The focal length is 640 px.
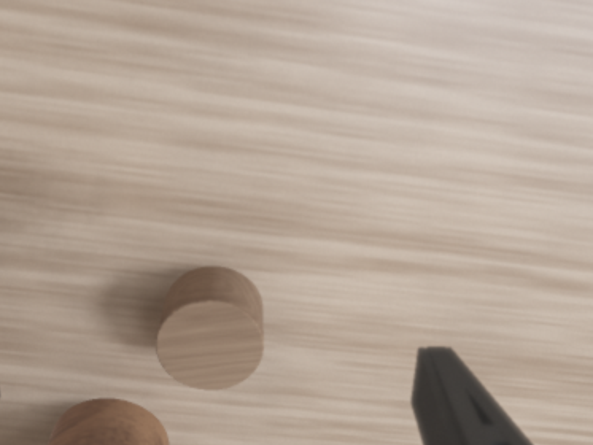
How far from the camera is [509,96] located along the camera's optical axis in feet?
0.579

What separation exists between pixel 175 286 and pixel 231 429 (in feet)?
0.204

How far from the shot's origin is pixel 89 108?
0.560 feet

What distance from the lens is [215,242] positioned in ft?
0.624

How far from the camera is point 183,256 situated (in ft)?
0.628

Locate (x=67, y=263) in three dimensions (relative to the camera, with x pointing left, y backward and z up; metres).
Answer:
(0.069, -0.190, -0.012)

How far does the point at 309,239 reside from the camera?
0.192m

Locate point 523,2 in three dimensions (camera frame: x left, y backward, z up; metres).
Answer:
(-0.059, -0.166, 0.057)

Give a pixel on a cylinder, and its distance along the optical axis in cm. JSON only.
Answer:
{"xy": [212, 329], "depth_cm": 17.9}

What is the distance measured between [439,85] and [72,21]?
99mm

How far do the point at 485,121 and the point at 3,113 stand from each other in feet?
0.436

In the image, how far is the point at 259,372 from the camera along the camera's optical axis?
211 mm

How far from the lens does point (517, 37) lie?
0.170 m

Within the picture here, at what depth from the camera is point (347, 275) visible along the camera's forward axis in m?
0.198
